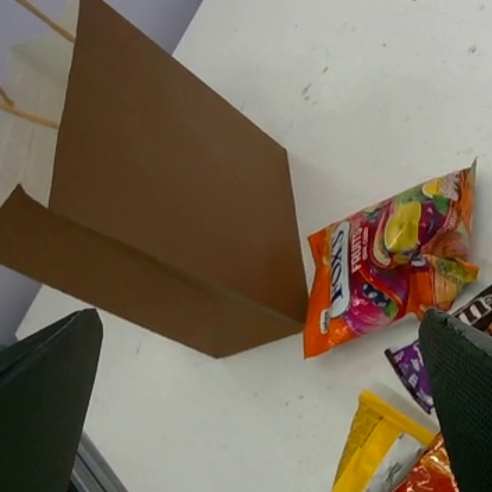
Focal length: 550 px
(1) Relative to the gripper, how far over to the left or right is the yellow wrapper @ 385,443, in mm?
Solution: right by 90 mm
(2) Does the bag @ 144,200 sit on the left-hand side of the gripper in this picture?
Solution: yes
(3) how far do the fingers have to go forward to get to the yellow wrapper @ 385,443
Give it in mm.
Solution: 59 mm
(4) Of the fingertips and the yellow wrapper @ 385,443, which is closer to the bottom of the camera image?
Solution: the yellow wrapper @ 385,443
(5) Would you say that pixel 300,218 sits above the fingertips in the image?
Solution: yes
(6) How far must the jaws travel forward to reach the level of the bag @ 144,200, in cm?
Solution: 18.9 cm
